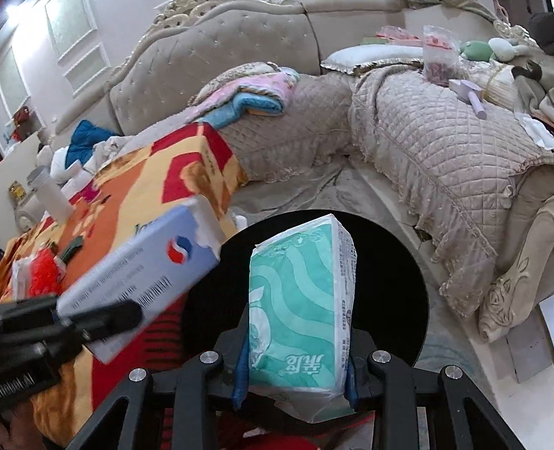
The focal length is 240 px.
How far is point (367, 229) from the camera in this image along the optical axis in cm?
21.5

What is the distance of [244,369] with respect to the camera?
0.07 m

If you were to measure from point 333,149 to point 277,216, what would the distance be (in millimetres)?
987

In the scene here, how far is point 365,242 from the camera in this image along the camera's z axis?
221 millimetres

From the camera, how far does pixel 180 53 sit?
119.1 cm

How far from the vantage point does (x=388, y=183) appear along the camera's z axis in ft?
3.07

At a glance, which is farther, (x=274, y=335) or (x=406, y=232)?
(x=406, y=232)

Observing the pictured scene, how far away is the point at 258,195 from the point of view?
1.15m

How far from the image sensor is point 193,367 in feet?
0.23

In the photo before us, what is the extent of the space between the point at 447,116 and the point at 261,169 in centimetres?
83.2

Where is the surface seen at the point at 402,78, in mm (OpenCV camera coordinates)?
(508, -637, 794)

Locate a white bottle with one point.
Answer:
(50, 193)

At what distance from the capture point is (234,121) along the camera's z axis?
0.98 metres

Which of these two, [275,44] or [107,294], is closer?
[107,294]

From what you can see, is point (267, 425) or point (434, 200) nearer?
point (267, 425)

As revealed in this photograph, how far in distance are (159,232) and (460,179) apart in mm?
591

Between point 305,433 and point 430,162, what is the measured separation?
67.6 centimetres

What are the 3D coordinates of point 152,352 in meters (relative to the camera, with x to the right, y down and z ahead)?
(-0.100, 0.097, 0.156)
